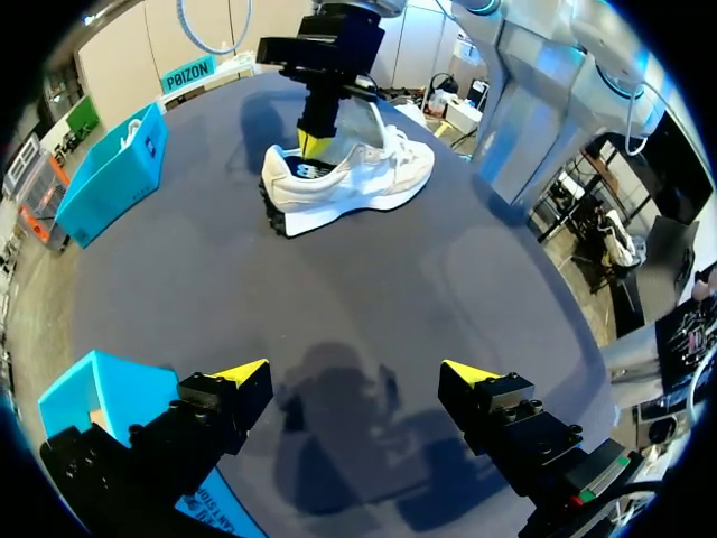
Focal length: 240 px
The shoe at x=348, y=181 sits 0.281 meters from the camera.
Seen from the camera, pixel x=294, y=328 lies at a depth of 0.271 meters.
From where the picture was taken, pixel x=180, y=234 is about 0.318 meters away.
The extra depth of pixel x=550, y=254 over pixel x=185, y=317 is 1.047 meters.
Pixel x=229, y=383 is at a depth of 0.066 meters.
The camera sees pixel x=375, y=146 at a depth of 0.295 meters.
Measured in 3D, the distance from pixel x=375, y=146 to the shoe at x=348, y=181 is 0.072 meters.
